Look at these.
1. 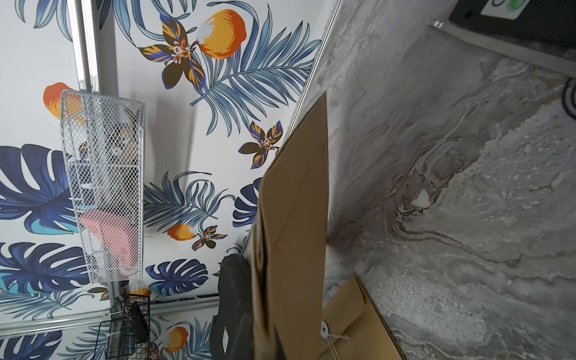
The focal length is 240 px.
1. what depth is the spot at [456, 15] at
0.260 metres
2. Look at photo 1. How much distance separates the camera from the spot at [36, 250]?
0.539 metres
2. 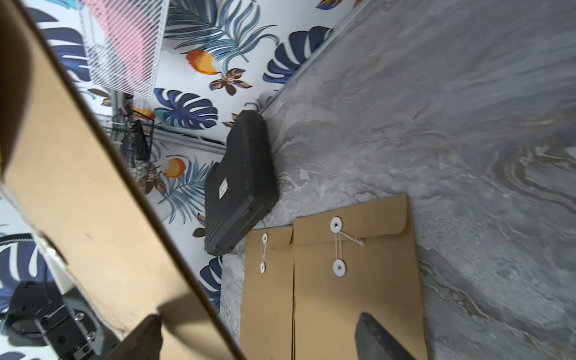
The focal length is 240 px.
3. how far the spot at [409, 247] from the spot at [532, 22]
0.234 metres
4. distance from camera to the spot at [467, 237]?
0.272 metres
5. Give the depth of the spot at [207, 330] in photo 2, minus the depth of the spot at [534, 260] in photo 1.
-0.140 metres
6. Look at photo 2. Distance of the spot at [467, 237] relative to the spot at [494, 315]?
0.067 metres
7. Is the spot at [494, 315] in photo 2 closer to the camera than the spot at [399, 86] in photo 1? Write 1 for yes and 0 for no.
1
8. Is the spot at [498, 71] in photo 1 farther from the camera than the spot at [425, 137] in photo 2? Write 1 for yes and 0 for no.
0
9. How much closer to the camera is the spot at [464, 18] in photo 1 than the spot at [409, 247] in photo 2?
0.061 metres
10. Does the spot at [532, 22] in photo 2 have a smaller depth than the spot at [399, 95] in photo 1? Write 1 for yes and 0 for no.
1
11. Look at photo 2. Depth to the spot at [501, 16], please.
0.284 metres
